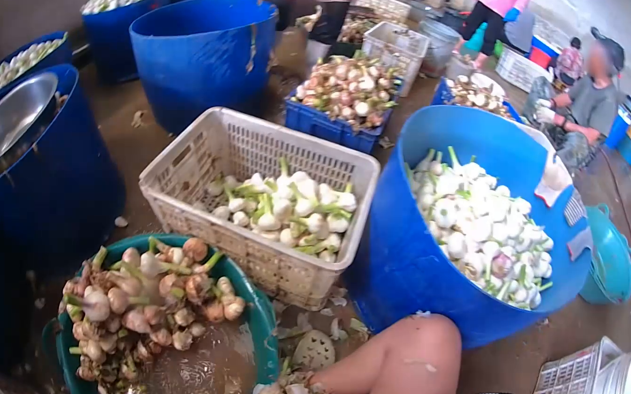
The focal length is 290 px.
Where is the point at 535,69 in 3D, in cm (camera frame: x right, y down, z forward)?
(253.5, -140.2, 234.7)

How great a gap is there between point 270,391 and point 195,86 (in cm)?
95.1

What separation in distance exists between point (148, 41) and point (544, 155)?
4.481ft

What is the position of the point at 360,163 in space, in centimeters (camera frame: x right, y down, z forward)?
(12.2, -8.9, 76.5)

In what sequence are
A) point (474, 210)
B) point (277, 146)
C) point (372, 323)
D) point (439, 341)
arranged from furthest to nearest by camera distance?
point (277, 146) → point (372, 323) → point (474, 210) → point (439, 341)

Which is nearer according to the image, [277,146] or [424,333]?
[424,333]

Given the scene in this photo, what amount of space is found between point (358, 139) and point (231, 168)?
1.492 ft

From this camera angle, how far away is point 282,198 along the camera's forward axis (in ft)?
2.723

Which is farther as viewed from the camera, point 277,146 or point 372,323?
point 277,146

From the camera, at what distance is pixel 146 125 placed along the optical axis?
45.65 inches

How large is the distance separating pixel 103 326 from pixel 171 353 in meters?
0.181

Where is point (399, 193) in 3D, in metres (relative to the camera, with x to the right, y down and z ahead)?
(0.149, -0.005, 0.501)

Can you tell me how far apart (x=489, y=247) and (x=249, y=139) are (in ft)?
2.349

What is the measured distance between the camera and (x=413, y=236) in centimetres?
46.3

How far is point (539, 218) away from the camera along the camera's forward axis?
73.9 centimetres

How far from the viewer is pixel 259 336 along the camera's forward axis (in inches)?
22.67

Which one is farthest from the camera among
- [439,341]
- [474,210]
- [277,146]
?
[277,146]

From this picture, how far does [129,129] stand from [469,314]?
4.620 ft

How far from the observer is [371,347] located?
491 mm

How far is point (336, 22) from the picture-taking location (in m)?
1.276

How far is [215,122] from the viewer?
0.826 metres

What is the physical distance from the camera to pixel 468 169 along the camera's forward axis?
81.6 centimetres
